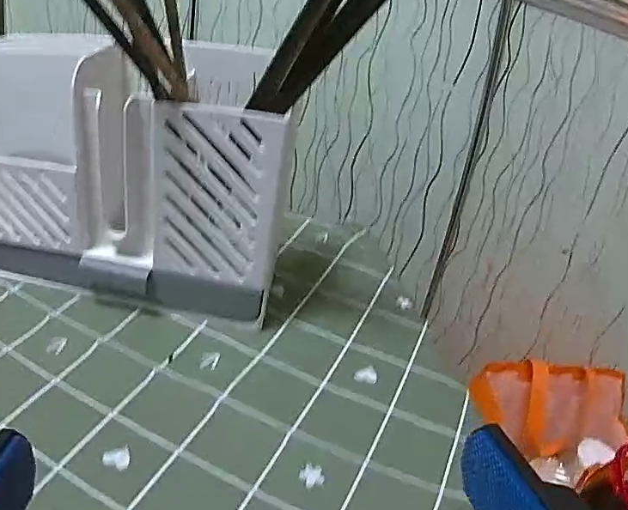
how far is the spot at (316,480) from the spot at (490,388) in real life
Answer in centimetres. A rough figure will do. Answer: 43
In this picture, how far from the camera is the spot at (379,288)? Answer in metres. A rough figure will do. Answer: 0.46
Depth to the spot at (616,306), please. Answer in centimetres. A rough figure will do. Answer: 71
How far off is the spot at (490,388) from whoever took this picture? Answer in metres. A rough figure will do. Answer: 0.64
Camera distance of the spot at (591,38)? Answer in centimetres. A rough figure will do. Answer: 57
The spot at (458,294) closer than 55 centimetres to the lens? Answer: Nope.
